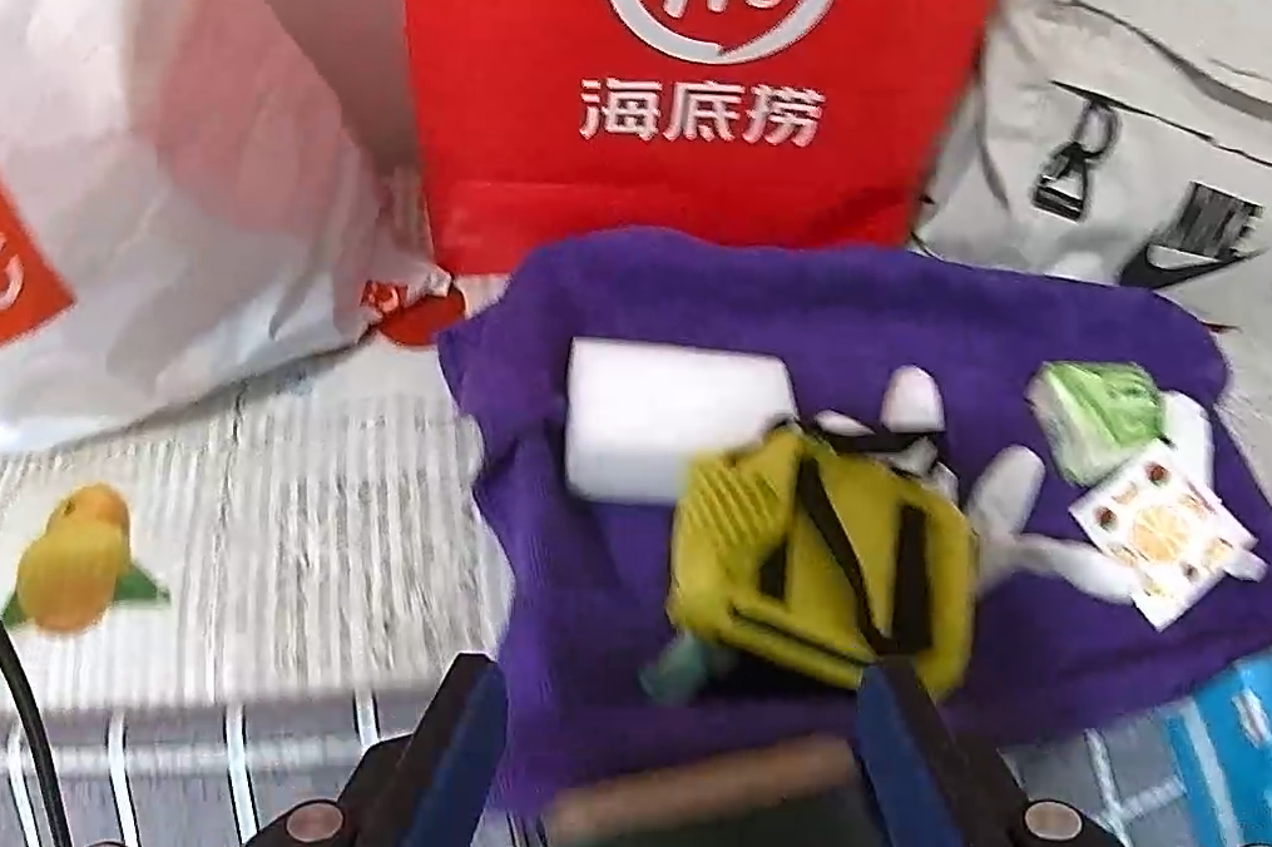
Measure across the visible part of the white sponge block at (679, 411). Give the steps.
Actual size ~ 5.5 cm
Opposite edges: (671, 503), (686, 348)
Size in the image = sqrt((686 - 671)**2 + (503 - 348)**2) = 156 px
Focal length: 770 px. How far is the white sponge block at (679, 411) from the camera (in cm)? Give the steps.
Distance = focal length * actual size / size in the image = 770 * 5.5 / 156 = 27.1 cm
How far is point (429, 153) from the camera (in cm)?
28.1
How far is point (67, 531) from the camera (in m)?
0.232
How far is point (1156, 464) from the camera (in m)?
0.301
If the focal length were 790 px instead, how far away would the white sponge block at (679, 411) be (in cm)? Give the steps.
Distance = focal length * actual size / size in the image = 790 * 5.5 / 156 = 27.9 cm
